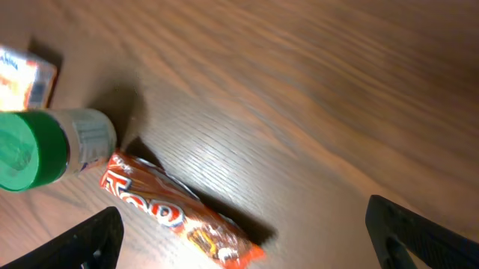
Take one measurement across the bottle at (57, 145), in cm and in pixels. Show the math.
True span ≈ 6.1 cm
Opposite edges: (56, 110), (58, 179)
Apparent span = sqrt((58 - 56)^2 + (179 - 110)^2) = 69 px
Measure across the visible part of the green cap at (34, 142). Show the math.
True span ≈ 6.1 cm
Opposite edges: (34, 111), (34, 187)
Apparent span = 187 - 111 = 76 px
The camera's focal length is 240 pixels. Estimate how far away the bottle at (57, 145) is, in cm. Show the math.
Distance from the camera = focal length * true span / apparent span = 240 * 6.1 / 69 = 21.2 cm
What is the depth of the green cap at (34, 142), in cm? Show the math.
Distance from the camera = focal length * true span / apparent span = 240 * 6.1 / 76 = 19.3 cm
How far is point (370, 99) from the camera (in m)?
0.193
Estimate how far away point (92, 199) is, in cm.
28.0
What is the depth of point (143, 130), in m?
0.252
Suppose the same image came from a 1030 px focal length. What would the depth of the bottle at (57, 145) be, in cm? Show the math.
Distance from the camera = focal length * true span / apparent span = 1030 * 6.1 / 69 = 91.1 cm
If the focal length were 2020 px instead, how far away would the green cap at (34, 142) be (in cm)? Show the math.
Distance from the camera = focal length * true span / apparent span = 2020 * 6.1 / 76 = 162.1 cm
